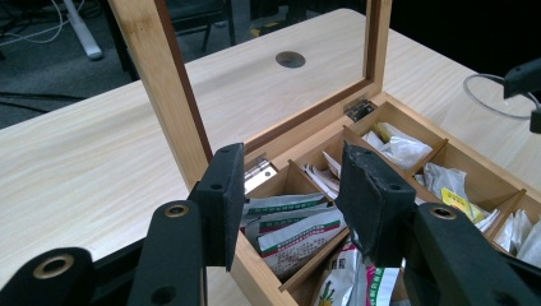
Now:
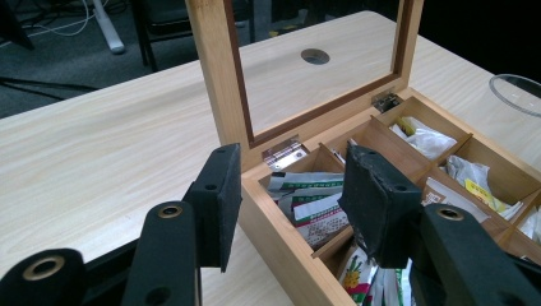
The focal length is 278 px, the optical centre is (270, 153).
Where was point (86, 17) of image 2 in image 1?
[59, 22]
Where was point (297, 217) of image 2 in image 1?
[263, 247]
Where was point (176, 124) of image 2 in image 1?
[145, 141]
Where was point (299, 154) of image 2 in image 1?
[267, 174]
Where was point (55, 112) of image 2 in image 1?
[13, 136]
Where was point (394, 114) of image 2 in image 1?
[369, 121]
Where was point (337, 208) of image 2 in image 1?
[307, 233]
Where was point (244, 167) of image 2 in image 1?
hidden
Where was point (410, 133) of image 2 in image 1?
[386, 140]
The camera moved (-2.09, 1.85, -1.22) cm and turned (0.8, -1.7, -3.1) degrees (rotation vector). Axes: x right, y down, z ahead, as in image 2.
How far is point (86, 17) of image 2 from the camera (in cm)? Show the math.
In image 1: (59, 22)
Lens distortion: small
Corrected for the turn = (59, 22) rotated by (-0.8, 1.7, 3.1) degrees = (80, 19)
Shift in x = 80 − 86 = -6 px, too small to triangulate
Estimated depth ≈ 165.5 cm
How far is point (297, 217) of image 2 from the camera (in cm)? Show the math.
In image 1: (263, 247)
Lens distortion: small
Corrected for the turn = (263, 247) rotated by (-0.8, 1.7, 3.1) degrees = (266, 251)
Shift in y = 251 − 217 = 34 px
Pixels from centre = 251 − 153 = 98 px
Depth = (focal length × move down − pixels from centre × move ahead) / shift = (278 × 1.85 − 98 × (-1.22)) / 34 = (514.3 − (-119.56)) / 34 = 633.86 / 34 = 18.6 cm
